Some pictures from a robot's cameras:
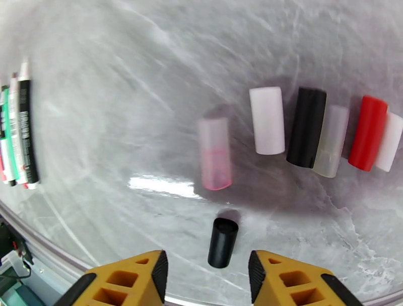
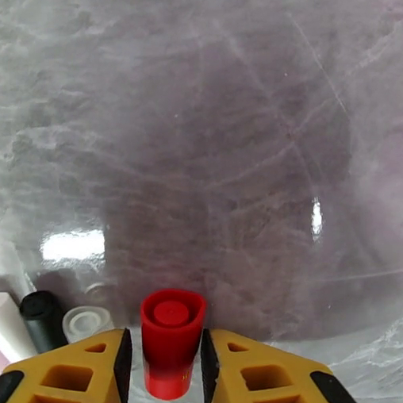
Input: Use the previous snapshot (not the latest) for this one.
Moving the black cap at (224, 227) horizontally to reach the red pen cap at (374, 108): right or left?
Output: right
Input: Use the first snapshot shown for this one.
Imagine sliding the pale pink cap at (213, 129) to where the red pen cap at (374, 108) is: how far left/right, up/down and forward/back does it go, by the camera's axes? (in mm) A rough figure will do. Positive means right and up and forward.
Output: 82, 11, -26
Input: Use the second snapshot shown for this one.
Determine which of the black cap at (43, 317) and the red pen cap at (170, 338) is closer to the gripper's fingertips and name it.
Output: red pen cap
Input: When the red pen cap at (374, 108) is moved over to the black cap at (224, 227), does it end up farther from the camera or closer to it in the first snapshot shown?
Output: farther
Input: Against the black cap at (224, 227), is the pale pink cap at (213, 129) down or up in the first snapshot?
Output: up
